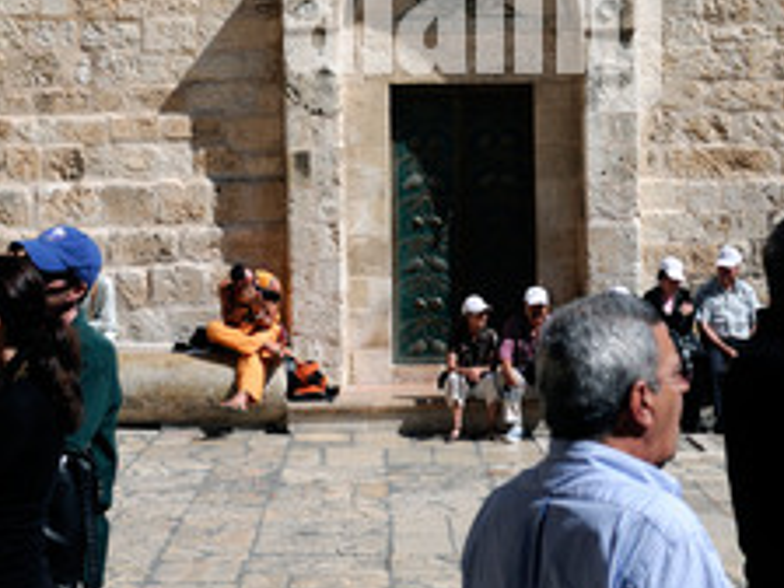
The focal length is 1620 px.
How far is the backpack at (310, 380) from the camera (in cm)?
1045.3
